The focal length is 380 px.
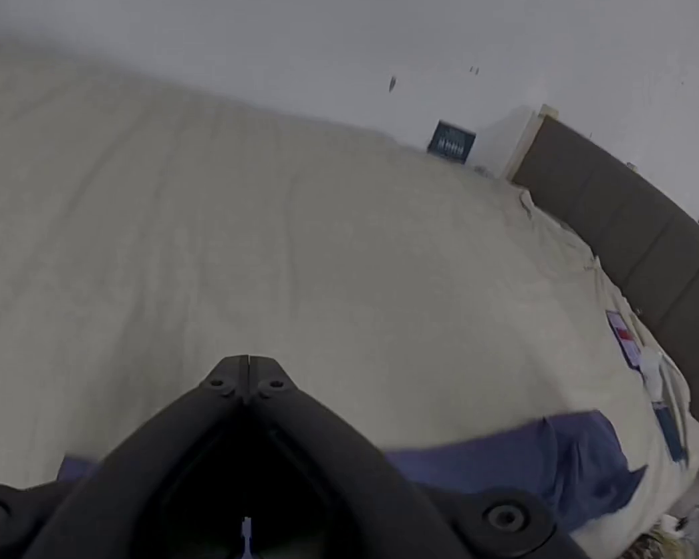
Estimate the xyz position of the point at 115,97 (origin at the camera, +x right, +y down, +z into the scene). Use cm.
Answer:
(-51.0, -39.6, 65.2)

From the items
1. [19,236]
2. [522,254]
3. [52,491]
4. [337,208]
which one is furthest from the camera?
[522,254]

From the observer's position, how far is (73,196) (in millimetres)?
385

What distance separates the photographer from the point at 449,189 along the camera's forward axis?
39.25 inches

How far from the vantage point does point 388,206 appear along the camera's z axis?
0.754m

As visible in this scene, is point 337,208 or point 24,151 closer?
point 24,151

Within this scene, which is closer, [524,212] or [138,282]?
[138,282]

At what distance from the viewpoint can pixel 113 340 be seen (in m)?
0.301

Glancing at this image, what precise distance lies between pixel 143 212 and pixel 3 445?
13.08 inches

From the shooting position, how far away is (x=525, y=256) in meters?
0.852

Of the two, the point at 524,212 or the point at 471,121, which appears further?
the point at 471,121

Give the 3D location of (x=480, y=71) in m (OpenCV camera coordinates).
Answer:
(0.492, -0.672, 1.143)

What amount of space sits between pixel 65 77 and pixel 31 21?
400mm

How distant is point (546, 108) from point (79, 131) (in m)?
1.458

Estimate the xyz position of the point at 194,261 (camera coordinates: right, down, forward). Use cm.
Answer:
(-17.8, -1.7, 41.6)

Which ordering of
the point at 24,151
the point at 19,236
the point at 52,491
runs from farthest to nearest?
the point at 24,151 → the point at 19,236 → the point at 52,491

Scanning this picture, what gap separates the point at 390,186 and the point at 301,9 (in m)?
0.592

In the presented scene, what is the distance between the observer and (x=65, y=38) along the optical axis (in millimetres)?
732

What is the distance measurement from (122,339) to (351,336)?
0.251 m

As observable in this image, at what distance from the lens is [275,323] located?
0.410 meters

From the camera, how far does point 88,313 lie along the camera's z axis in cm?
30.2

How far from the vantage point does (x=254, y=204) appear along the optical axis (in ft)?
1.834

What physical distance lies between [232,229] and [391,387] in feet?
0.940
